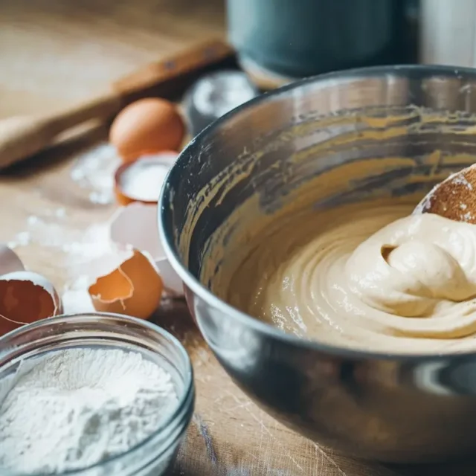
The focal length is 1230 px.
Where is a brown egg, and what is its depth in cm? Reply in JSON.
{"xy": [147, 128], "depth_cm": 80.9}
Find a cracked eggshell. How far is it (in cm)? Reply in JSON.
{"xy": [146, 240], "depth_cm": 72.9}
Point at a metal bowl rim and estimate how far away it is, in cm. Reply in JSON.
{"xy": [405, 358], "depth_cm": 52.5}
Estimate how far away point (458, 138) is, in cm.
73.9
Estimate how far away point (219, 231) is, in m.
0.692
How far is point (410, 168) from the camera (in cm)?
75.5
